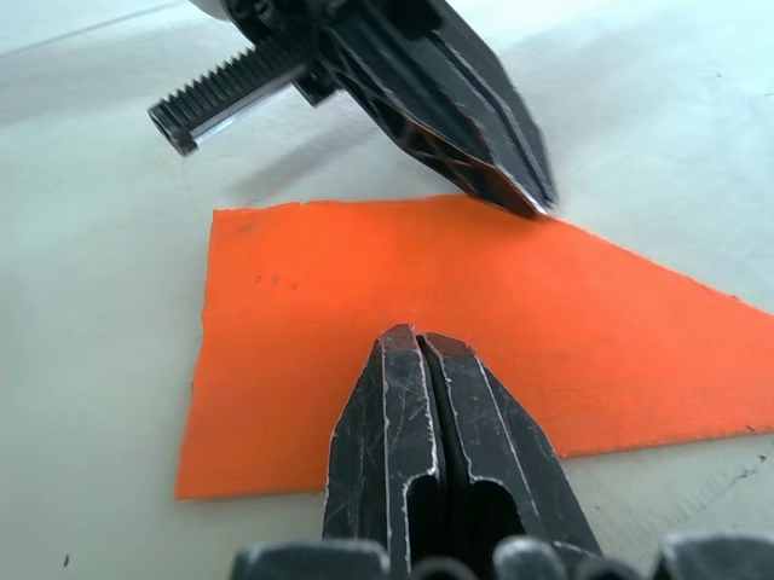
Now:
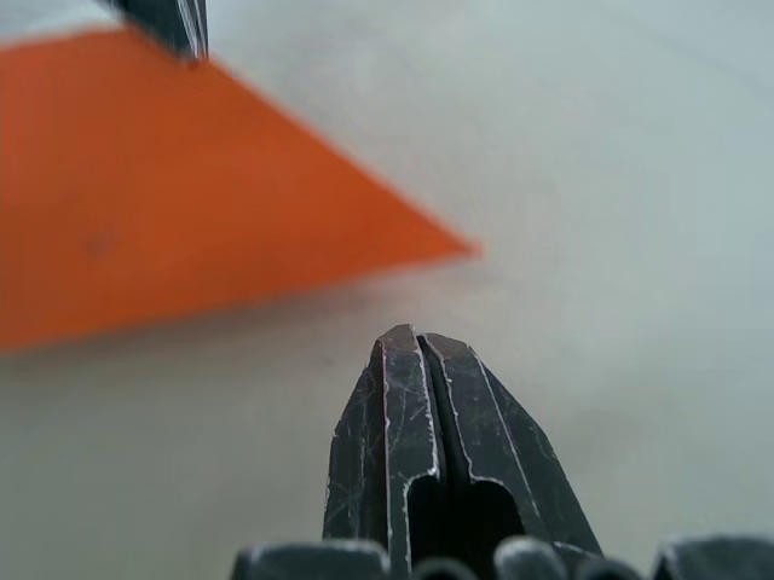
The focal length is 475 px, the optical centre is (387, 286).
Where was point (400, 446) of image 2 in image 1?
on the gripper
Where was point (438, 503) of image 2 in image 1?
on the gripper
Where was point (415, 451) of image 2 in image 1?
on the gripper
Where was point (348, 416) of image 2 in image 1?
on the gripper
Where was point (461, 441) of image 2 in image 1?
on the gripper
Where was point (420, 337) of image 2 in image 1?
on the gripper
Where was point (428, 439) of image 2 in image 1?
on the gripper
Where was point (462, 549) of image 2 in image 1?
on the gripper
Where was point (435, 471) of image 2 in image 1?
on the gripper
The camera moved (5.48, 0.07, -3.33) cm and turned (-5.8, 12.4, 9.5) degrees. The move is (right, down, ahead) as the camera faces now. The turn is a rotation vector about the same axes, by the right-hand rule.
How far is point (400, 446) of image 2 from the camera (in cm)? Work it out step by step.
Match in image 1: it moves with the camera, so can't triangulate
Depth: about 6.0 cm
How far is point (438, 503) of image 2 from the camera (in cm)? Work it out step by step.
Match in image 1: it moves with the camera, so can't triangulate
Depth: about 5.8 cm
